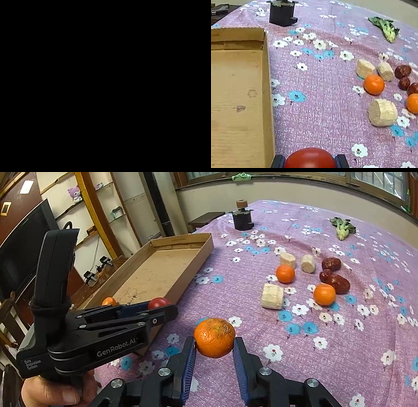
In terms of depth, which comes first from the camera: the cardboard tray seen at <213, 115> or the green vegetable seen at <386, 26>? Answer in JSON. -> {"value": "cardboard tray"}
What's the depth to the surface at <335, 137> in inches? Answer in JSON. -> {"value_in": 8.1}
Need depth of the surface at <265, 44> from the camera. (in inches) Answer in JSON. -> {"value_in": 10.4}
How far does the cardboard tray seen at <213, 115> sit from the surface at <371, 18> in inches? Answer in JSON. -> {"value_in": 23.7}
Between the surface at <356, 1> and the surface at <371, 18>, which is further from where the shot was taken? Answer in JSON. -> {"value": "surface at <356, 1>"}
